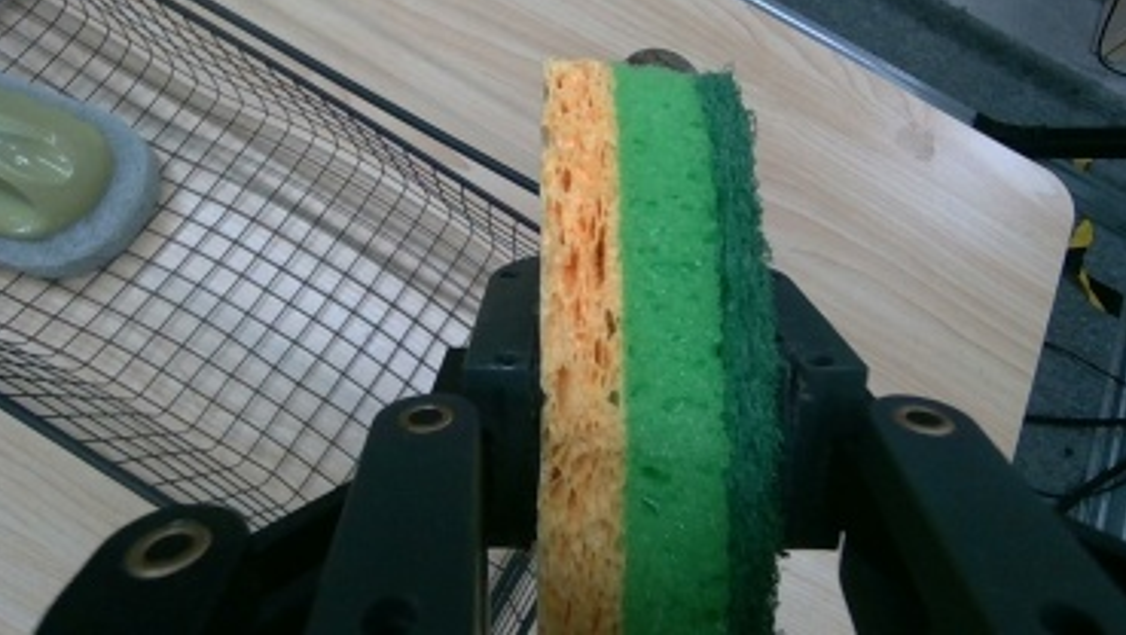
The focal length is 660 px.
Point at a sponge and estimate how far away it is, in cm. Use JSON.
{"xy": [44, 169], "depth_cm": 26.7}
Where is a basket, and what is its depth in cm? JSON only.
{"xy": [205, 364], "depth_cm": 28.9}
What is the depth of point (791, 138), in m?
0.371
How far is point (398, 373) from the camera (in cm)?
29.9
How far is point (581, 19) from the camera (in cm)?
37.5
